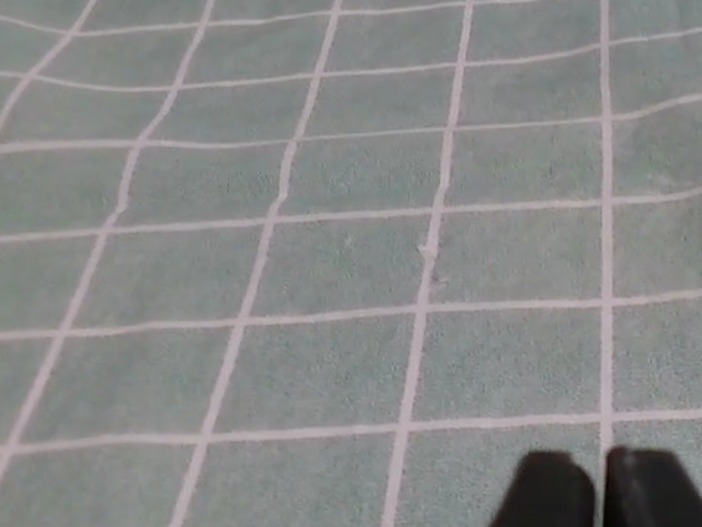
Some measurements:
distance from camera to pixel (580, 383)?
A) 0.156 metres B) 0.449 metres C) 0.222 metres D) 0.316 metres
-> D) 0.316 metres
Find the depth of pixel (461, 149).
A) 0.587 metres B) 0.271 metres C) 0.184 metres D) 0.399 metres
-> D) 0.399 metres
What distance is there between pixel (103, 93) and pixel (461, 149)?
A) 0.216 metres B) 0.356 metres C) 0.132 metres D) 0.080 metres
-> C) 0.132 metres
